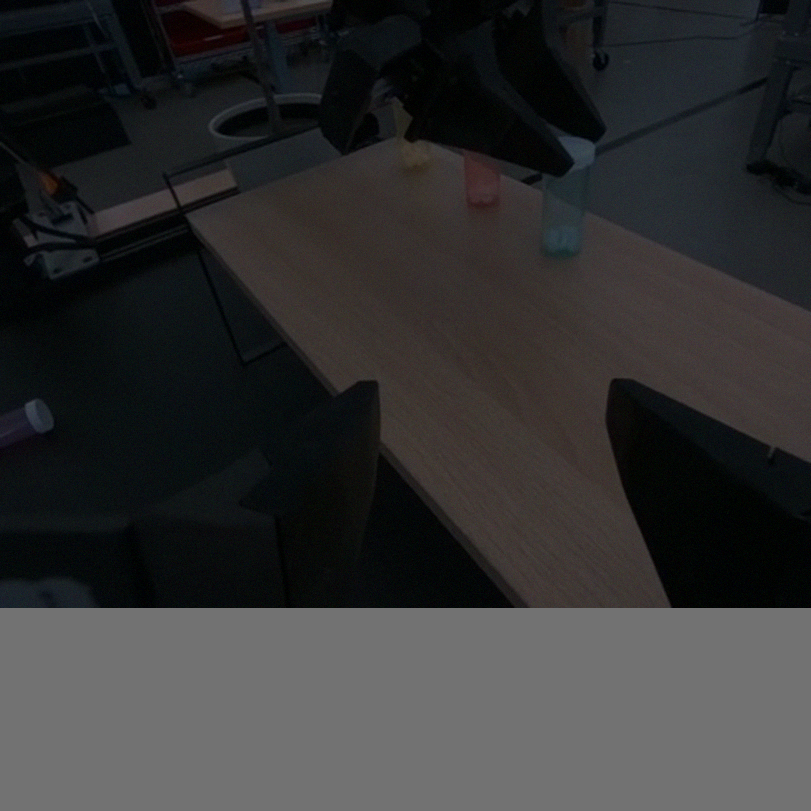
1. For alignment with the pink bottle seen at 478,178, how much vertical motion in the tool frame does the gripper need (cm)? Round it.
Up: 1 cm
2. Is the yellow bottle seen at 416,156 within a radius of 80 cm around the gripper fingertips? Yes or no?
Yes
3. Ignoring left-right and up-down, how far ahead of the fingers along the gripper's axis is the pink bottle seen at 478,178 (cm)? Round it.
About 26 cm
